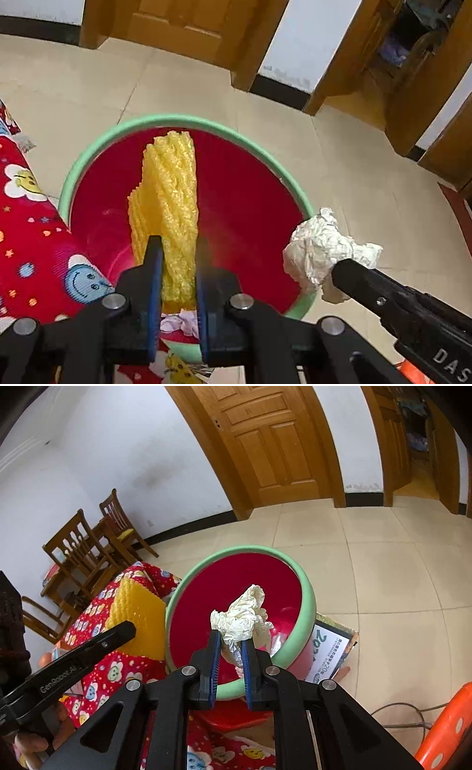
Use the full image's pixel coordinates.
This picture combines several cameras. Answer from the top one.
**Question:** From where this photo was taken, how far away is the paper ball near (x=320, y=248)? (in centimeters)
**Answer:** Looks like 18.8 cm.

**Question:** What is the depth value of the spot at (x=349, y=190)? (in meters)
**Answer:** Maybe 1.362 m.

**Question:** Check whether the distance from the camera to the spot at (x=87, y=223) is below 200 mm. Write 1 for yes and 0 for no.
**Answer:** 0

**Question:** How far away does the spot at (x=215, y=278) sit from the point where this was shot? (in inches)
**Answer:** The depth is 3.6 in.

